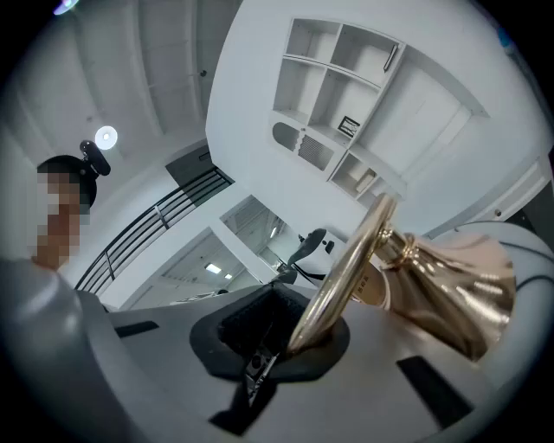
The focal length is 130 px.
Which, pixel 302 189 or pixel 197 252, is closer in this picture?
pixel 302 189

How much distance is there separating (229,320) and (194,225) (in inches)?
91.69

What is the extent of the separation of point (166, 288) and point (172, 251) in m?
1.24

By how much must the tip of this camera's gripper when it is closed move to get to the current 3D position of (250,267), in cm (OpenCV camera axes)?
(-37.9, 65.6, 169.9)

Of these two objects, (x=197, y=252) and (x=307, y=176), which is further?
(x=197, y=252)

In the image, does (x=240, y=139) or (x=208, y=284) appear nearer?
(x=240, y=139)

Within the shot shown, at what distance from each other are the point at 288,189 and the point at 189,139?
3701 mm

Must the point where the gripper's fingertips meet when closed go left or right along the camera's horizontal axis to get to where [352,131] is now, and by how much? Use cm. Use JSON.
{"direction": "right", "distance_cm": 55.4}

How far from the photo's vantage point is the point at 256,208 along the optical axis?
3098mm

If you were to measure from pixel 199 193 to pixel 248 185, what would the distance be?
4.026ft

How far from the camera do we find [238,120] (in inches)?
56.63

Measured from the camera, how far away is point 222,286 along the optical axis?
447.5 centimetres

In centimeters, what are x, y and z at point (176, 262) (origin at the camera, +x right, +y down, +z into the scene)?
(-184.9, 80.0, 197.7)

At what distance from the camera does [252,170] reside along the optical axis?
1.95m

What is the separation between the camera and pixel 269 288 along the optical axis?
0.320ft

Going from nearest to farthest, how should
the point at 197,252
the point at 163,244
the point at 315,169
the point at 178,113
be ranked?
the point at 315,169 → the point at 163,244 → the point at 197,252 → the point at 178,113

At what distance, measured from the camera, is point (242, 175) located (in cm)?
221.5

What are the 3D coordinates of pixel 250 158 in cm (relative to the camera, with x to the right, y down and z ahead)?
(-39.0, -88.2, 179.4)

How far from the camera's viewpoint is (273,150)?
4.693ft

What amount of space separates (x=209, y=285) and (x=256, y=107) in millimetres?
4678

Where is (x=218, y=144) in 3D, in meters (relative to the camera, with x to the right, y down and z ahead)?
(-1.084, -1.370, 2.110)

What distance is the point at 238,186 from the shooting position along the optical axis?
8.157 ft

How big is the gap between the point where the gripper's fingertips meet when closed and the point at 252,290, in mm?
18

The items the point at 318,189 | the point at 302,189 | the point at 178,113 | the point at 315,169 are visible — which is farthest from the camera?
the point at 178,113

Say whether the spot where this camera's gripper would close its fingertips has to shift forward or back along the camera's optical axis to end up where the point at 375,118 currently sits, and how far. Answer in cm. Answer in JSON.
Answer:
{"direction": "forward", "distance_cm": 52.2}

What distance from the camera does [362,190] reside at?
81.9 cm

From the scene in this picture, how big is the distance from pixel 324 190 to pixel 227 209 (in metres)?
1.64
